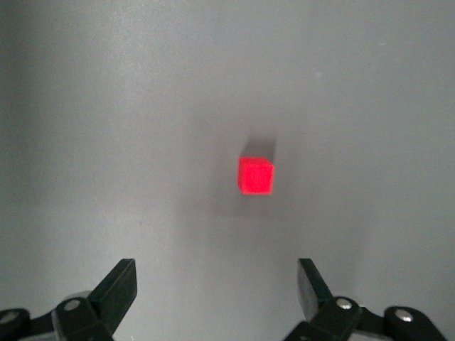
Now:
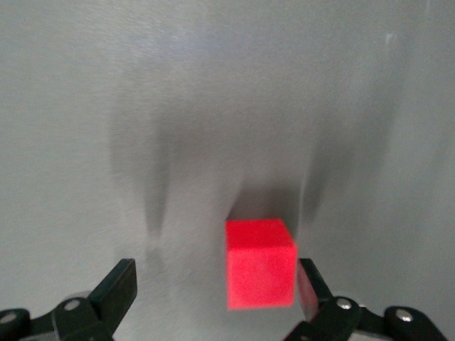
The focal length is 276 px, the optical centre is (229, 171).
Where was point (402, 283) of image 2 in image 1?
[319, 191]
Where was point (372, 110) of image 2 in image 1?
[306, 107]
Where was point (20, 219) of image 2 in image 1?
[143, 150]
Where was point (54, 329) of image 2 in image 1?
on the gripper
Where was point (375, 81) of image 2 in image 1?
[307, 94]
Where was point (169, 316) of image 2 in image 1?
[208, 203]
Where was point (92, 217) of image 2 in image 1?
[177, 150]
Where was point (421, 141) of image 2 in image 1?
[327, 122]
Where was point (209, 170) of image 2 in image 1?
[233, 131]
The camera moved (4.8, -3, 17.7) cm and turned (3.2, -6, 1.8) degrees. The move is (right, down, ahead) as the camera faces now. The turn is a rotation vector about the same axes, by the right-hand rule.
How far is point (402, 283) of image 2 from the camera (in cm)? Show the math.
In image 1: (319, 191)
Lens distortion: small
With the camera's turn undone = (319, 191) rotated by (-3.2, 6, -1.8) degrees = (354, 204)
Shift in y = 204 - 283 = -79 px
Pixels from centre = 204 - 171 = 33 px
Depth = (focal length * move down - pixels from centre * move ahead) / shift = (276 * (-3) - 33 * 17.7) / (-79) = (-828 - 584.1) / (-79) = -1412.1 / (-79) = 17.9 cm
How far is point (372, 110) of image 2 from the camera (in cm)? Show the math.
In image 1: (306, 107)
Lens distortion: small
With the camera's turn undone = (306, 107) rotated by (-3.2, 6, -1.8) degrees = (335, 118)
Shift in x = 335 - 372 = -37 px
Pixels from centre = 335 - 229 = 106 px
Depth = (focal length * move right - pixels from centre * move ahead) / shift = (276 * 4.8 - 106 * 17.7) / (-37) = (1324.8 - 1876.2) / (-37) = -551.4 / (-37) = 14.9 cm
